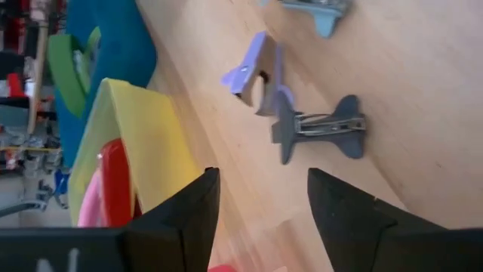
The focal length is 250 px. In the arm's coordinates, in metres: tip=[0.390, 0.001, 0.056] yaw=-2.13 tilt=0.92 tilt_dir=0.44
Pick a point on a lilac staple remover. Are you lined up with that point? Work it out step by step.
Lilac staple remover: at (253, 69)
Spot straight below the gripper: (333, 175)
Error right in the image ≈ -0.029 m
Error up in the image ≈ 0.065 m
Image right, in the arm's axes = (cos(yaw), sin(yaw)) = (cos(-2.13), sin(-2.13)) = (-0.531, -0.848)
Image up, in the arm's axes = (-sin(yaw), cos(yaw)) = (0.848, -0.531)
Move = error right * image right + error up * image up = -0.029 * (-0.531, -0.848) + 0.065 * (0.848, -0.531) = (0.071, -0.010) m
Target = tip + move = (0.390, 0.001) + (0.071, -0.010) = (0.461, -0.009) m
Length of the move = sqrt(0.071^2 + (-0.010)^2) = 0.072 m
Lined up (within 0.02 m)? 0.072 >= 0.02, so no
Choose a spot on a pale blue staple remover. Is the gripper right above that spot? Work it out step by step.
Pale blue staple remover: at (321, 11)
Spot straight below the gripper: (333, 175)
Error right in the image ≈ 0.004 m
Error up in the image ≈ 0.098 m
Image right, in the arm's axes = (cos(yaw), sin(yaw)) = (cos(-2.13), sin(-2.13)) = (-0.531, -0.848)
Image up, in the arm's axes = (-sin(yaw), cos(yaw)) = (0.848, -0.531)
Move = error right * image right + error up * image up = 0.004 * (-0.531, -0.848) + 0.098 * (0.848, -0.531) = (0.081, -0.055) m
Target = tip + move = (0.390, 0.001) + (0.081, -0.055) = (0.471, -0.054) m
Length of the move = sqrt(0.081^2 + (-0.055)^2) = 0.098 m
Lined up (within 0.02 m)? 0.098 >= 0.02, so no
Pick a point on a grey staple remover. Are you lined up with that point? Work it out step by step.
Grey staple remover: at (317, 130)
Spot straight below the gripper: (333, 175)
Error right in the image ≈ 0.002 m
Error up in the image ≈ 0.026 m
Image right, in the arm's axes = (cos(yaw), sin(yaw)) = (cos(-2.13), sin(-2.13)) = (-0.531, -0.848)
Image up, in the arm's axes = (-sin(yaw), cos(yaw)) = (0.848, -0.531)
Move = error right * image right + error up * image up = 0.002 * (-0.531, -0.848) + 0.026 * (0.848, -0.531) = (0.021, -0.016) m
Target = tip + move = (0.390, 0.001) + (0.021, -0.016) = (0.411, -0.015) m
Length of the move = sqrt(0.021^2 + (-0.016)^2) = 0.026 m
Lined up (within 0.02 m)? 0.026 >= 0.02, so no
